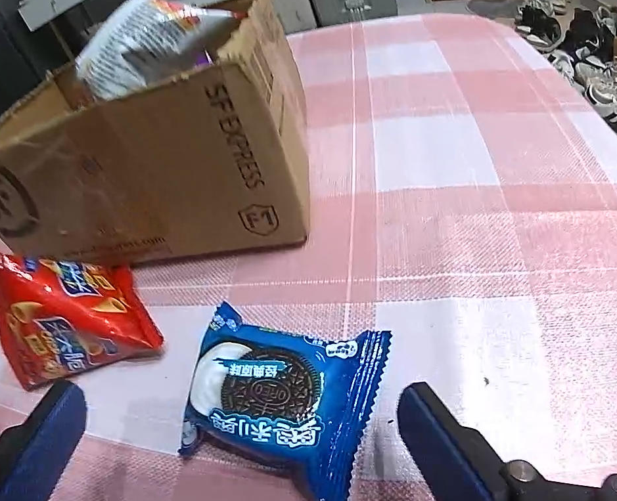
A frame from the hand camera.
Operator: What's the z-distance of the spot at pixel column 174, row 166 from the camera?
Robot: Depth: 18 centimetres.
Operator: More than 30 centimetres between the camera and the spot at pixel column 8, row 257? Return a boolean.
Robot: False
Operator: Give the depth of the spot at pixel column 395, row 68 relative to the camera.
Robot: Around 35 centimetres.
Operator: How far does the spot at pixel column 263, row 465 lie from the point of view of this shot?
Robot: Close to 14 centimetres.
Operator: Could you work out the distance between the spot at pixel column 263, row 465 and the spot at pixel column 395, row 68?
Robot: It's about 34 centimetres.
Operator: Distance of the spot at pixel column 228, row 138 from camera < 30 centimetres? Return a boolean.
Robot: True
